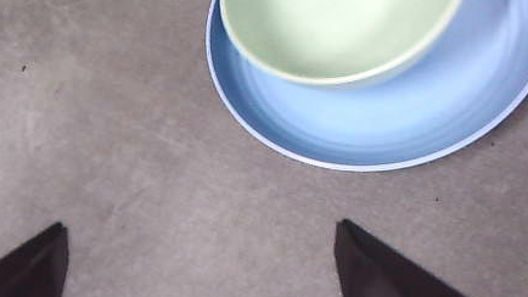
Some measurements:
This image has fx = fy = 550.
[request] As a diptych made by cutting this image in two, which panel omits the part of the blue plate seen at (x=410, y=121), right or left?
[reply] Left.
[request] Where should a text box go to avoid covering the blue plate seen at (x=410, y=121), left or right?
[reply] Left.
